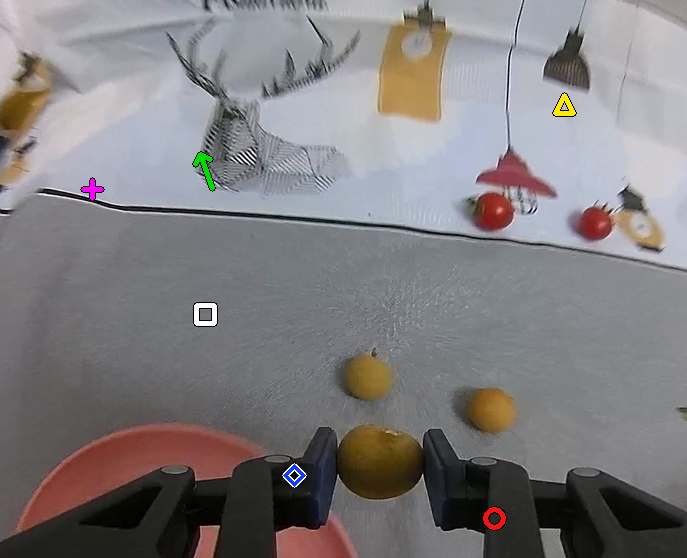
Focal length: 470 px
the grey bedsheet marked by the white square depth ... 30.3 cm.
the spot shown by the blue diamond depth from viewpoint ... 10.2 cm.
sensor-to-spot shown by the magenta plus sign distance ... 34.2 cm.
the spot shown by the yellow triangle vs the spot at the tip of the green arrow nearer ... The spot at the tip of the green arrow.
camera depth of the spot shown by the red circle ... 7.2 cm.
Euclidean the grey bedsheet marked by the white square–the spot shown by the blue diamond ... 21.7 cm.
